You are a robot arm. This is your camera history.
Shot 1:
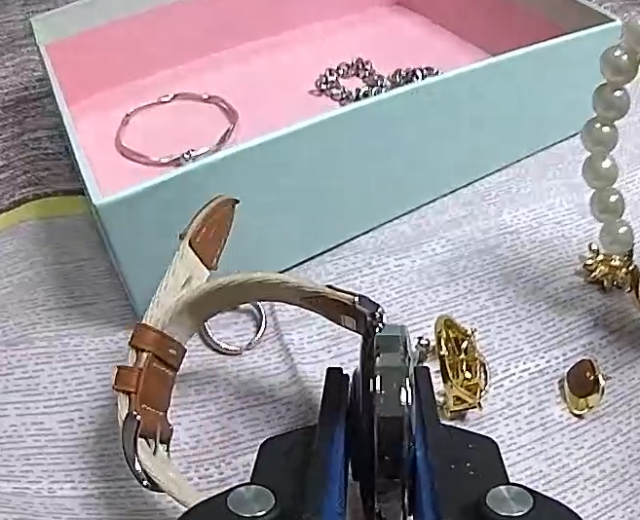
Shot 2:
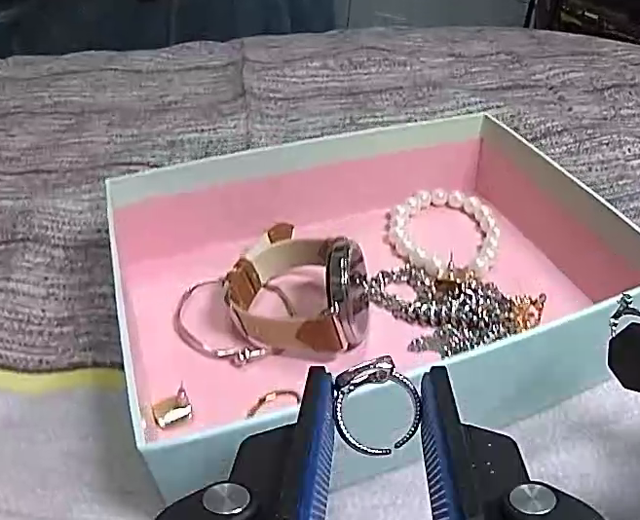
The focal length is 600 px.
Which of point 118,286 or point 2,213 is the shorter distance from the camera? Point 118,286
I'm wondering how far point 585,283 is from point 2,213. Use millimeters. 304 millimetres
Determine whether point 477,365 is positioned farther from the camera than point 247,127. No
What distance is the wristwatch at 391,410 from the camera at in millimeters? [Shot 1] 95 millimetres
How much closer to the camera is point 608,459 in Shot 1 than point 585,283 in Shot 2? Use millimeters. 124 millimetres
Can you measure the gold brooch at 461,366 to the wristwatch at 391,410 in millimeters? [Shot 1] 61 millimetres
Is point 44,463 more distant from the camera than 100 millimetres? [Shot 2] Yes
